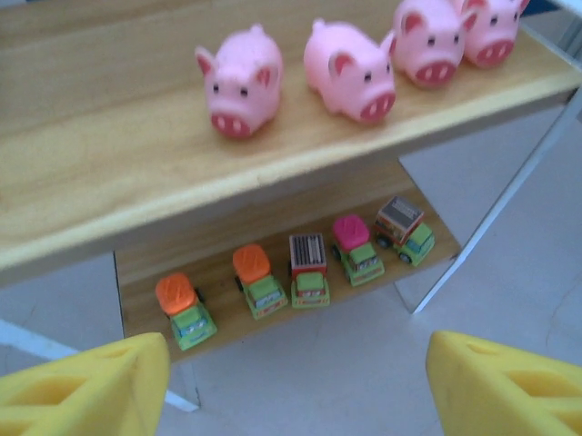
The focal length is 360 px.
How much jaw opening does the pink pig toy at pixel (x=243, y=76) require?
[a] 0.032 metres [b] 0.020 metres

[a]

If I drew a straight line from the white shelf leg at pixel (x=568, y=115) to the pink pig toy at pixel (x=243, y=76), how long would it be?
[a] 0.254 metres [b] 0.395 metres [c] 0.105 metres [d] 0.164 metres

[d]

